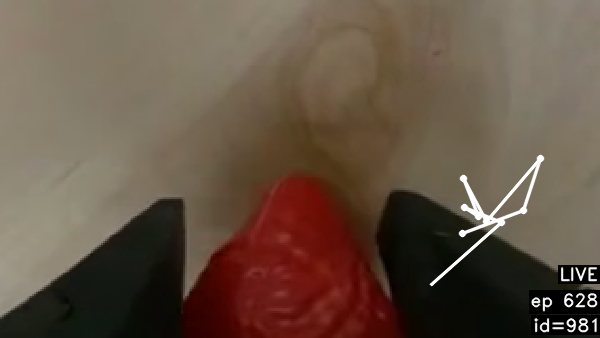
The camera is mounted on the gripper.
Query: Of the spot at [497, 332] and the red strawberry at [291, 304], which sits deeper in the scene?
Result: My answer is the red strawberry at [291, 304].
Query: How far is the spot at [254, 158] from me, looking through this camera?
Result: 110 millimetres, roughly.
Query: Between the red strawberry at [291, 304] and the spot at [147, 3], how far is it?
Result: 51 millimetres
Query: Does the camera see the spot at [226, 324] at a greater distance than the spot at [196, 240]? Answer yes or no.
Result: no
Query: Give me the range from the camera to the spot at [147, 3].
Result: 106 millimetres.
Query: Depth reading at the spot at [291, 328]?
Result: Looks like 88 millimetres.
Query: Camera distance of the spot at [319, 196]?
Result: It's 99 millimetres away.
